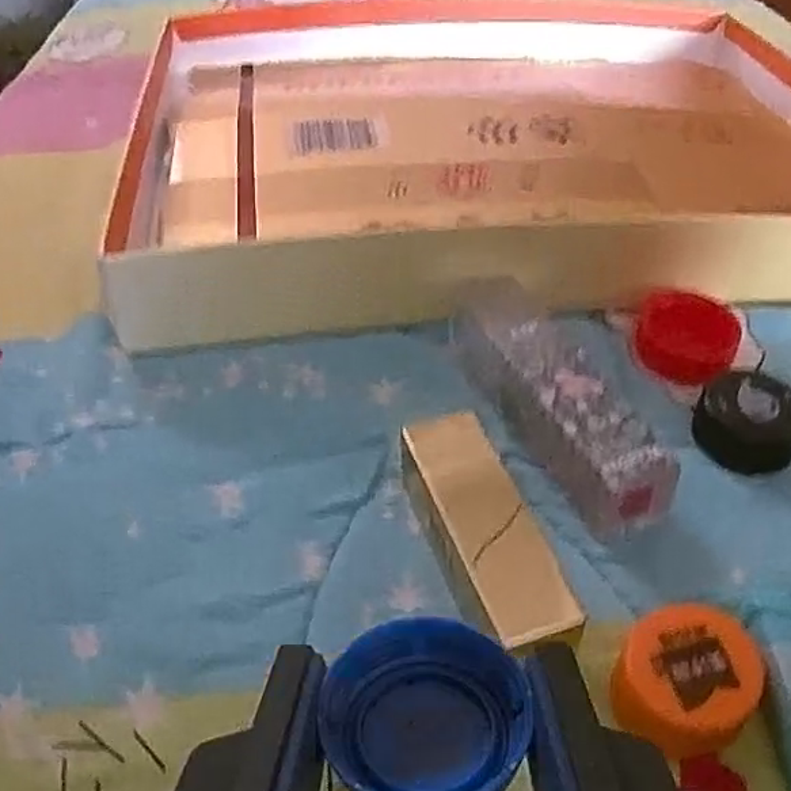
In a depth map from this camera where larger values mean farther, would the blue cap seen at (425, 714) have a larger value than the red cap seen at (689, 334)?
Options: no | yes
no
If this photo were printed on thin paper and viewed through the back against a light, would the blue cap seen at (425, 714) appear to the right or left of the black cap seen at (749, 419)?
Options: right | left
right
If the blue cap seen at (425, 714) and the red cap seen at (689, 334) traded places in a tray, with the blue cap seen at (425, 714) moving to where the red cap seen at (689, 334) is, which way in the image would the blue cap seen at (425, 714) move, left or right?
Options: right | left
right
Would tapping the labelled orange cap seen at (689, 677) from the right move it closer to the middle of the image?
Options: yes | no
yes
